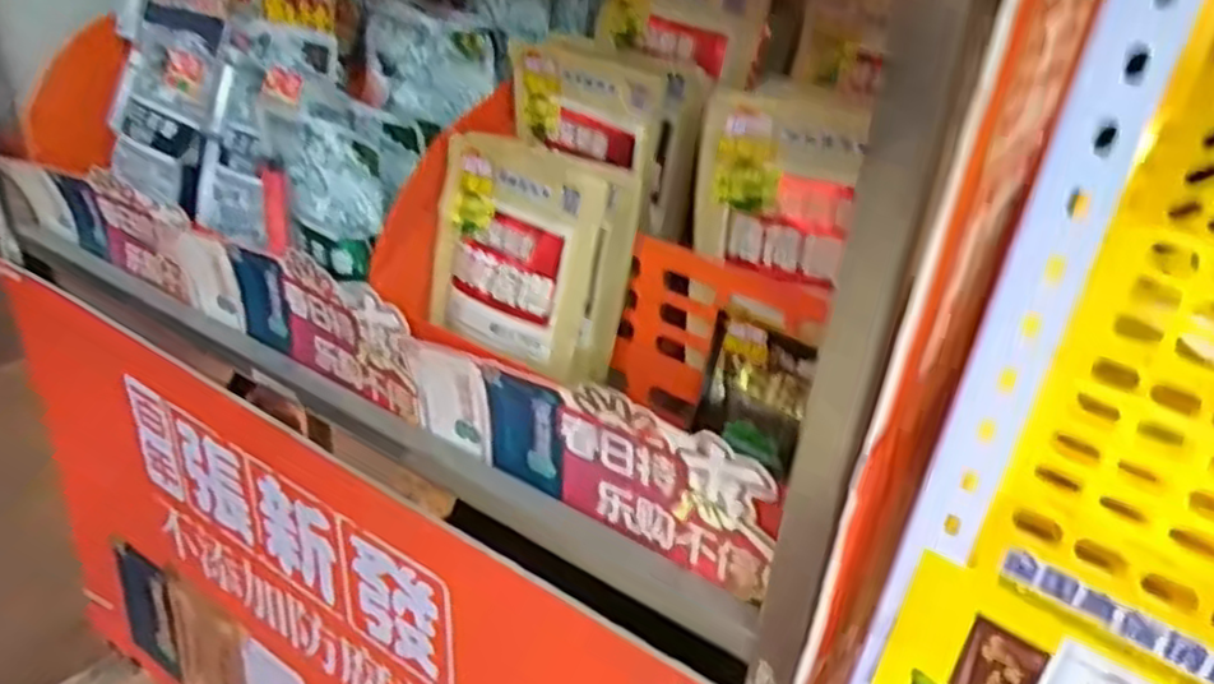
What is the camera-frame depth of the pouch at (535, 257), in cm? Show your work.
Opposite edges: (554, 150), (518, 362)
Real span parallel to the image plane ≈ 15.3 cm
Span in pixels = √((554 - 518)² + (362 - 150)²) = 215 px
Focal length ≈ 910 px
Distance = focal length × real span / span in pixels = 910 × 15.3 / 215 = 64.8 cm
